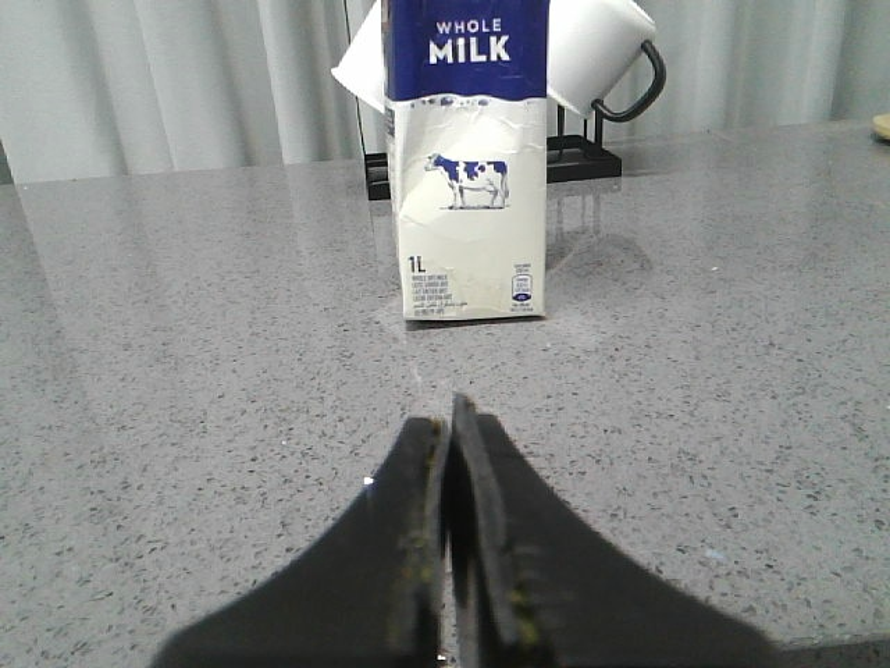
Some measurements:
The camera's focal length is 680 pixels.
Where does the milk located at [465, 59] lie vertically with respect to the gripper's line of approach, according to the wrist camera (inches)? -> 2.7 inches up
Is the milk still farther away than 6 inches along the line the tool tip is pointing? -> Yes
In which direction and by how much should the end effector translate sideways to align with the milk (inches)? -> 0.5 inches right
